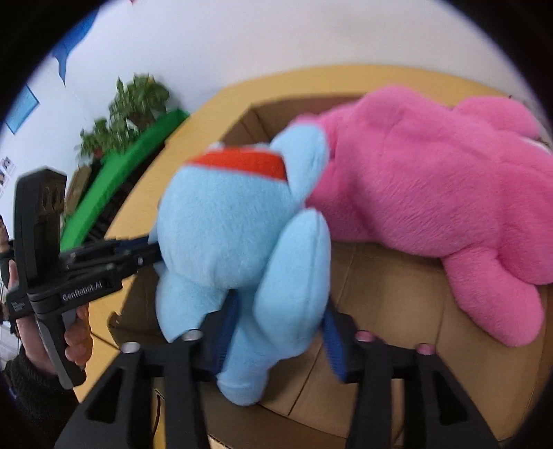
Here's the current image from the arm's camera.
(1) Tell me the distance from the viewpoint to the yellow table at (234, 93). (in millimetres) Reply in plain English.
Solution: The yellow table at (234, 93) appears at a camera distance of 617 millimetres.
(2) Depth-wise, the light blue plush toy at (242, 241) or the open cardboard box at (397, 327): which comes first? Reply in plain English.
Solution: Of the open cardboard box at (397, 327) and the light blue plush toy at (242, 241), the one nearer the lens is the light blue plush toy.
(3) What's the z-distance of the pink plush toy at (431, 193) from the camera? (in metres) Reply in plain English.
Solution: The pink plush toy at (431, 193) has a depth from the camera of 0.109 metres.
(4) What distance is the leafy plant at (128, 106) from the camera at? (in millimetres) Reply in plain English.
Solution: The leafy plant at (128, 106) has a depth from the camera of 696 millimetres.
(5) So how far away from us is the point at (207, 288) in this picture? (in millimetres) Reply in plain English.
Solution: The z-distance from the camera to the point at (207, 288) is 119 millimetres.
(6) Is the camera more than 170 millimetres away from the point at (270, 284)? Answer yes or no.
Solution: No.
